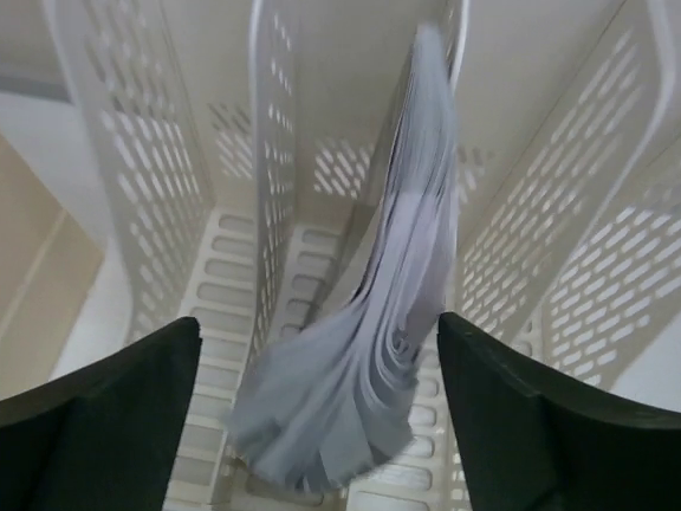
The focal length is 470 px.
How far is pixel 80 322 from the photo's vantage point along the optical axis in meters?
0.389

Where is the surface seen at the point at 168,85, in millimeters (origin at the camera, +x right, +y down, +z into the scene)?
(-107, -105, 288)

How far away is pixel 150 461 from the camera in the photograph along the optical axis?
0.109 metres

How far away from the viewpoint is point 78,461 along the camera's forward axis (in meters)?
0.079

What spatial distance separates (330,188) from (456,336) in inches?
10.77

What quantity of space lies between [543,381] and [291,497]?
11.88 inches

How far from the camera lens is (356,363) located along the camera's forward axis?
0.413 feet

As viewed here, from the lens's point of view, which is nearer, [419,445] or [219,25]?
[219,25]

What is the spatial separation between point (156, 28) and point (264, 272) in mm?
150

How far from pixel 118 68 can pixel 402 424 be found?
0.214 metres

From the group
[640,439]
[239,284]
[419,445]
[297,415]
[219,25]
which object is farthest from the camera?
[239,284]

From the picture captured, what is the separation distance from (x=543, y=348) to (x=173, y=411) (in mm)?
359

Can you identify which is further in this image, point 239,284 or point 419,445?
point 239,284

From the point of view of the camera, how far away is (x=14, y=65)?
1.580 ft

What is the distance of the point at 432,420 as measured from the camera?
372 millimetres

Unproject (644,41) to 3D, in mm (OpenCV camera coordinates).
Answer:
(129, -90, 198)

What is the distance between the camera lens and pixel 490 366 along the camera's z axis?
0.332 ft

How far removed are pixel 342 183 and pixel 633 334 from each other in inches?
8.97

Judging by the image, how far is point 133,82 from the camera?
245 mm

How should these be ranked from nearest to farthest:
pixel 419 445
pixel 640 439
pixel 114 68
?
pixel 640 439 < pixel 114 68 < pixel 419 445

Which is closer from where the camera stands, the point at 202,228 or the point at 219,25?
the point at 219,25

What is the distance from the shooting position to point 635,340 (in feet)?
0.921

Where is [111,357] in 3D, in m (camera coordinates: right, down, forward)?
(-0.053, 0.024, 0.106)
